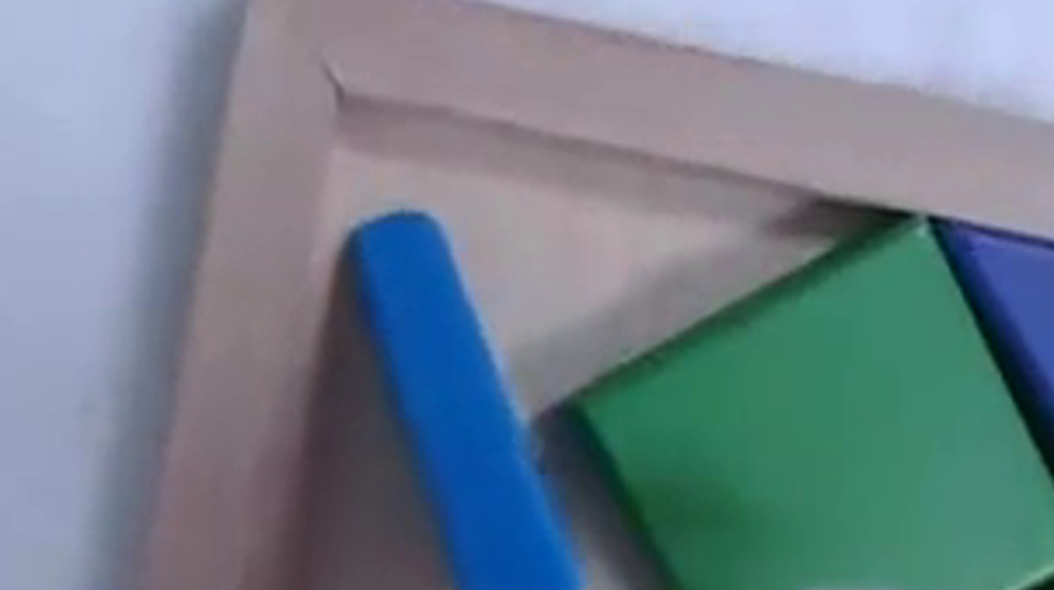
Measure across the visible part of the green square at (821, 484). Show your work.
Real size ≈ 3.4 cm
Opposite edges: (661, 571), (1005, 386)
Size in pixels = √((1005 − 661)² + (571 − 386)²) = 391 px
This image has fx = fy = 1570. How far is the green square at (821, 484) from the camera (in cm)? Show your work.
Depth = focal length × real size / size in pixels = 1570 × 3.4 / 391 = 13.7 cm
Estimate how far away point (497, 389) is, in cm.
12.7
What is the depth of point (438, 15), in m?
0.14
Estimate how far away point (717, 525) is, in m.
0.14
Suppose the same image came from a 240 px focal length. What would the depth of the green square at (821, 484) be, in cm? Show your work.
Depth = focal length × real size / size in pixels = 240 × 3.4 / 391 = 2.1 cm
